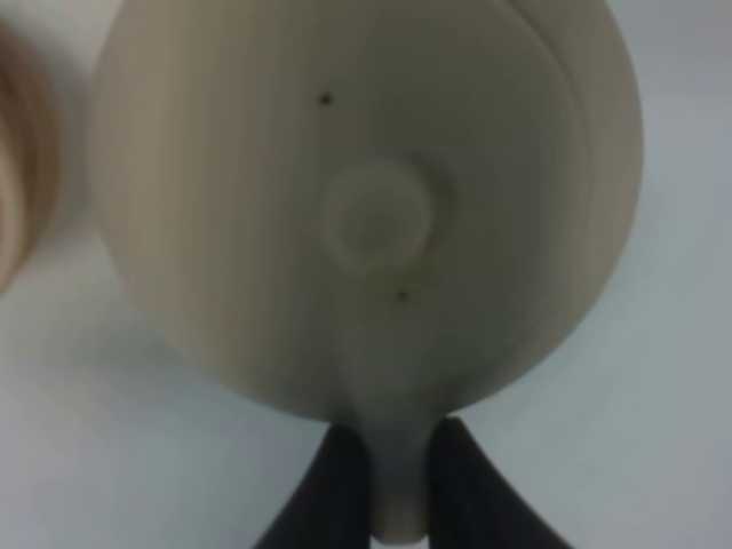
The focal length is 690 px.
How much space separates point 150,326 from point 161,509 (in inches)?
2.42

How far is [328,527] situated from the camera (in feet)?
0.275

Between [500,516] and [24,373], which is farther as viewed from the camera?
[24,373]

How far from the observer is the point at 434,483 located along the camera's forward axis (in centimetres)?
10.2

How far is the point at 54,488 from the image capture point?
19.4 cm

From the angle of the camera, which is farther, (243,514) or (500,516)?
(243,514)

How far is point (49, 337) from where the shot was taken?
179mm

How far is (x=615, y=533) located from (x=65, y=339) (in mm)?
210

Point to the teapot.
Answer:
(366, 206)

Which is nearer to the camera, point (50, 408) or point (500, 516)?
point (500, 516)

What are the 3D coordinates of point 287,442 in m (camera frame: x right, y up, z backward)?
(-0.026, -0.055, -0.229)

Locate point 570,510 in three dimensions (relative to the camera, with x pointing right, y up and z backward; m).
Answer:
(0.072, -0.084, -0.252)

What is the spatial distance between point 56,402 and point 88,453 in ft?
0.063

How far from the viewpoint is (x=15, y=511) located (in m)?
0.190

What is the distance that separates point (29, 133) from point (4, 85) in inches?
0.42

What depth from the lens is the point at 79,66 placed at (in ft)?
0.523

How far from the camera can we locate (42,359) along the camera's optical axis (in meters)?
0.180

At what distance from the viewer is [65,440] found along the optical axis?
0.191 meters
